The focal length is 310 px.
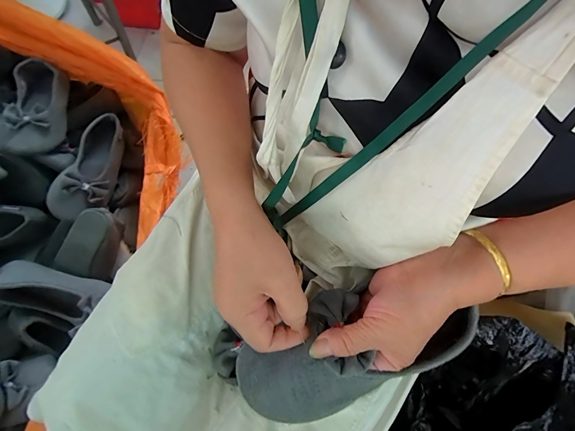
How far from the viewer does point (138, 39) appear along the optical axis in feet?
3.655

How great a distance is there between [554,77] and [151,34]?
1352 mm

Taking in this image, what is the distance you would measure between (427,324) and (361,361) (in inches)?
2.45

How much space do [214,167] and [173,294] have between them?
0.478ft

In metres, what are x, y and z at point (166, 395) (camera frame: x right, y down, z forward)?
(-0.121, 0.179, 0.312)

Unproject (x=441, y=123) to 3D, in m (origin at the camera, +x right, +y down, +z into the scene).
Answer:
(0.081, -0.048, 0.165)

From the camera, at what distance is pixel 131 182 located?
69.7 cm

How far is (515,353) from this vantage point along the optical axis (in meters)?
0.471

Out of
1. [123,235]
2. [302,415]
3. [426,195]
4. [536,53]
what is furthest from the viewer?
[123,235]

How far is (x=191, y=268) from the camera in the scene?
34.0 cm

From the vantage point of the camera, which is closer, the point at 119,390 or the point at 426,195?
the point at 426,195

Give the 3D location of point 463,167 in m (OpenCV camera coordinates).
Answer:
(0.092, -0.025, 0.163)

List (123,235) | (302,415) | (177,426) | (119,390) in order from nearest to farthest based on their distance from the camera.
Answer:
(302,415) → (119,390) → (177,426) → (123,235)

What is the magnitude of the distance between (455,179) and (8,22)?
94.8 cm

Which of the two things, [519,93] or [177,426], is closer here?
[519,93]

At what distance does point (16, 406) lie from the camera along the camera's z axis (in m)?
0.501

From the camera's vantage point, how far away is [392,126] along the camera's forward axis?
18.8 cm

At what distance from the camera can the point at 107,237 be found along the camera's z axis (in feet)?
1.904

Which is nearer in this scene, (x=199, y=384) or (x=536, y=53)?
(x=536, y=53)

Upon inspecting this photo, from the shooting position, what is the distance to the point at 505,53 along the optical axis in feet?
0.441

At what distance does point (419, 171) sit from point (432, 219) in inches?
1.22

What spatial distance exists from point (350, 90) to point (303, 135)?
0.045 m

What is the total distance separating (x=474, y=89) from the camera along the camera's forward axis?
0.484 ft
